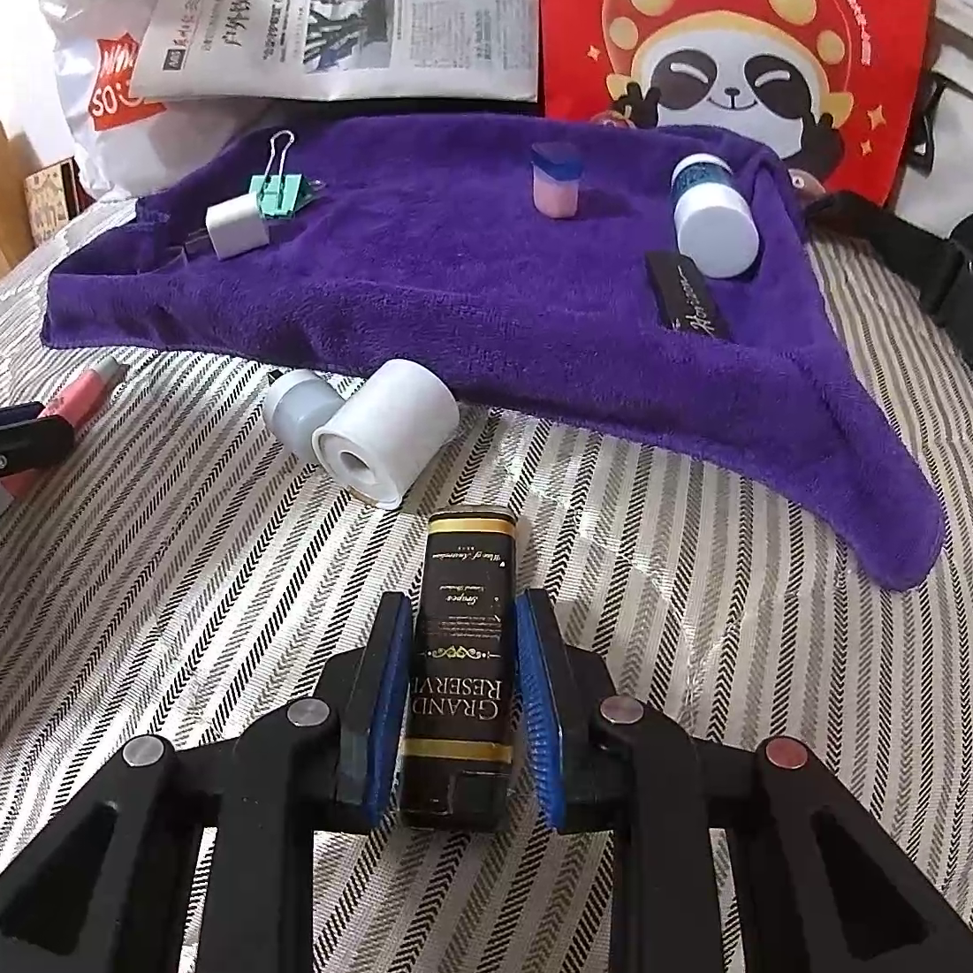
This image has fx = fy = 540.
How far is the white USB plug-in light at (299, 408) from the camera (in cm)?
16.1
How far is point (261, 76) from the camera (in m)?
0.27
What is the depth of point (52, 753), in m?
0.10
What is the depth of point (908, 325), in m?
0.20
